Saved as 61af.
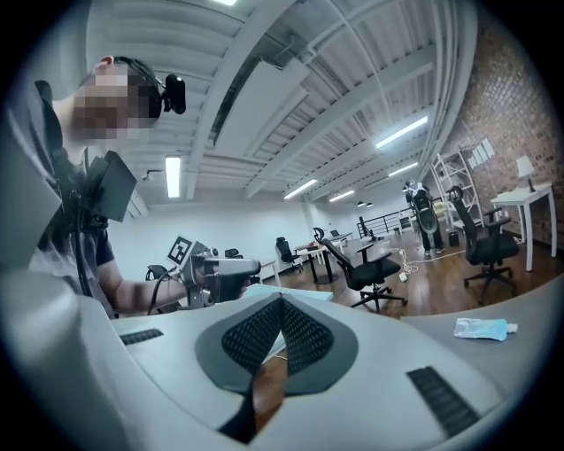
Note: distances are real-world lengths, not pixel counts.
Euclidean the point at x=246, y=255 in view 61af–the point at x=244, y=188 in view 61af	2.05 m
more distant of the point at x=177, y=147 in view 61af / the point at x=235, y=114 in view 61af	the point at x=177, y=147 in view 61af
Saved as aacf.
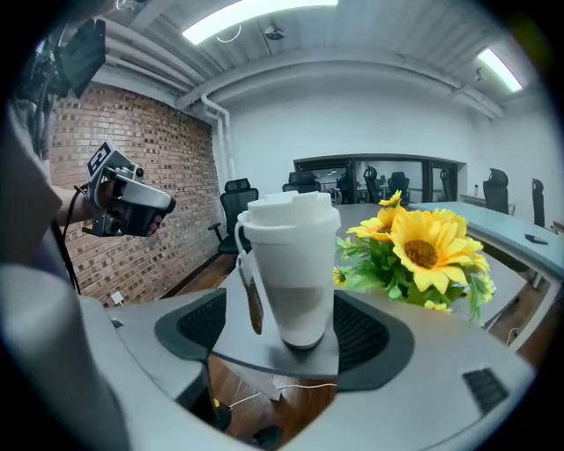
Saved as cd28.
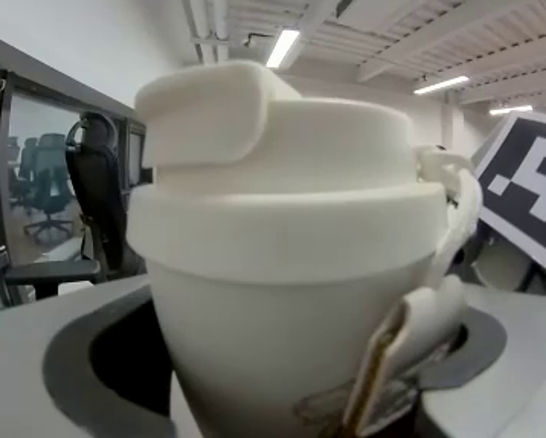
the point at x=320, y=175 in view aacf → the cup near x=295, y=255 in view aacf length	2.32 m
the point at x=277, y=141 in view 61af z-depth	2.34 m
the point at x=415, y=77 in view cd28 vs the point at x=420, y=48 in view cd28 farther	the point at x=415, y=77 in view cd28
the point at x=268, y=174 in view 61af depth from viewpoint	3.06 m
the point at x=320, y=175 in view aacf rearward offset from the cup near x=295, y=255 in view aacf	2.05 m
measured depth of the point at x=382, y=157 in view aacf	1.74 m
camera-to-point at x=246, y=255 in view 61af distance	3.71 m
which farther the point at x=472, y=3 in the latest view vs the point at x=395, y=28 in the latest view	the point at x=395, y=28 in the latest view
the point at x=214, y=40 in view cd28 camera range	2.13 m
